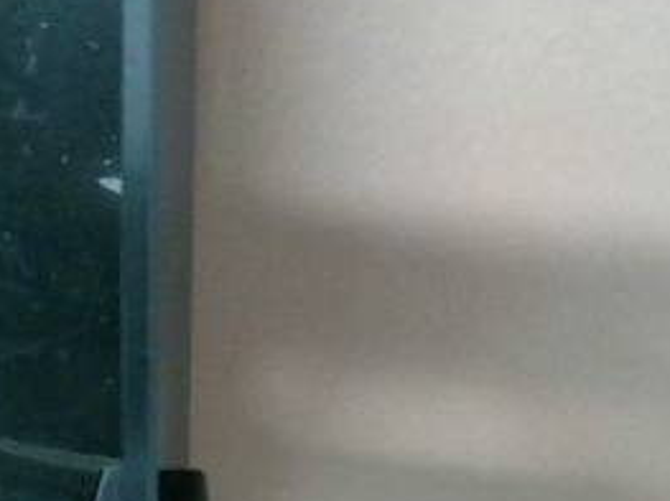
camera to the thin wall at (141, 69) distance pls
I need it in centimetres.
10.6 centimeters.
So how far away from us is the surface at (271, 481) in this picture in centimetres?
23.0 centimeters.
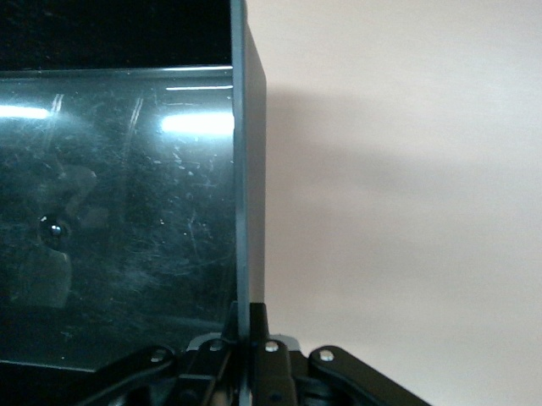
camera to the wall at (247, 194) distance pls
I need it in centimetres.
11.8 centimeters.
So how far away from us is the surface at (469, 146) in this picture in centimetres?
30.6 centimeters.
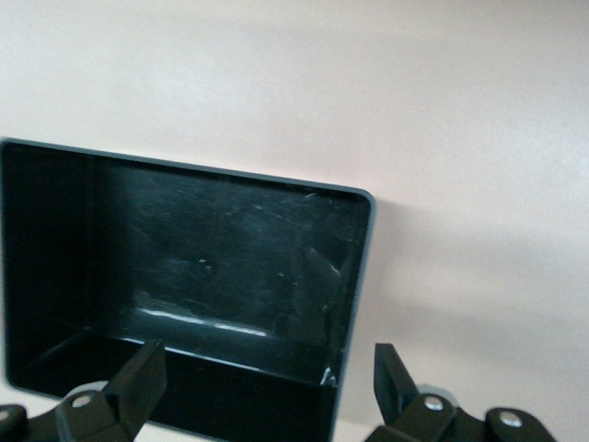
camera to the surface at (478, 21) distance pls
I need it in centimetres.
31.7 centimeters.
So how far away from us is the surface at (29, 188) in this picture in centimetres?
33.7 centimeters.
